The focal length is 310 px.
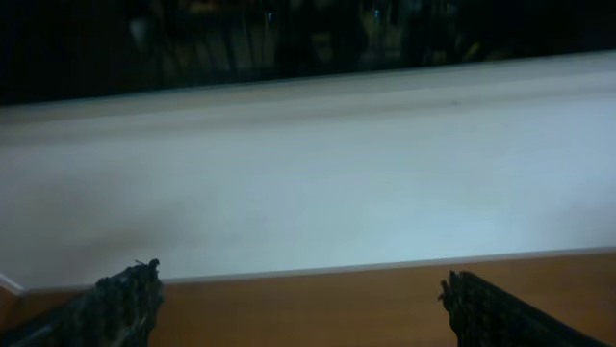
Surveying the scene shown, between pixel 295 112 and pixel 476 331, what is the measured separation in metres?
0.331

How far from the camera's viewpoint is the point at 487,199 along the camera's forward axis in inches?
20.03

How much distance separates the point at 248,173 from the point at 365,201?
19.0 cm

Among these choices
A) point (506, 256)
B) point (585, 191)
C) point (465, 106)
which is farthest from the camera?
point (506, 256)

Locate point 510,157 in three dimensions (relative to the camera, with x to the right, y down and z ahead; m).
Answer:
(0.293, -0.024, 0.449)

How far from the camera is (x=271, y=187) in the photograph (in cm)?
47.4

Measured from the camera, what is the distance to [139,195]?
47.9 cm

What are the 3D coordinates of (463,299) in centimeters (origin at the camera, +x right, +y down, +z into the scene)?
(4.7, 3.8, 9.4)

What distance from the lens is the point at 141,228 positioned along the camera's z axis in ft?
1.749

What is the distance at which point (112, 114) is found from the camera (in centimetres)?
39.2

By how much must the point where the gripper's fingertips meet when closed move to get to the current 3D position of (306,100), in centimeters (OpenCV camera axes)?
(-0.1, -12.3, 28.5)

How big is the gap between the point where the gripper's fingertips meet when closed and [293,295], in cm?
54.5

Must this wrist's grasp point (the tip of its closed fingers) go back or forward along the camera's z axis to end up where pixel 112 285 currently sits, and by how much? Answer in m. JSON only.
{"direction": "back", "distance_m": 0.017}

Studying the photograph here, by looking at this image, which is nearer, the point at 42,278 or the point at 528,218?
the point at 528,218

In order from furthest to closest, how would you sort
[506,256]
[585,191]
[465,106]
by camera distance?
[506,256]
[585,191]
[465,106]

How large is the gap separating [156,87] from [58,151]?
0.168 m

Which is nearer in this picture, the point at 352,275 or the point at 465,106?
the point at 465,106

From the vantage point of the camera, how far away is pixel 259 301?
599 mm

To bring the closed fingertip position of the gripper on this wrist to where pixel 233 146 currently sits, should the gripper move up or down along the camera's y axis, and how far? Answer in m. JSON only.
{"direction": "up", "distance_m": 0.071}

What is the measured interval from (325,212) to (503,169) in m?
0.278

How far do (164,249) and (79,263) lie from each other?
180 mm

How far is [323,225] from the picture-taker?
53.9 cm

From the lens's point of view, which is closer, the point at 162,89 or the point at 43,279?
the point at 162,89

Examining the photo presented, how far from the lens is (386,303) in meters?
0.577

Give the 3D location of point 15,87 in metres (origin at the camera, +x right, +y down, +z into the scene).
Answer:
(-0.373, -0.111, 0.395)

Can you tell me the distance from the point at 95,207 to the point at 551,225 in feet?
2.584

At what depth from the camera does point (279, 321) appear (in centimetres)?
56.7
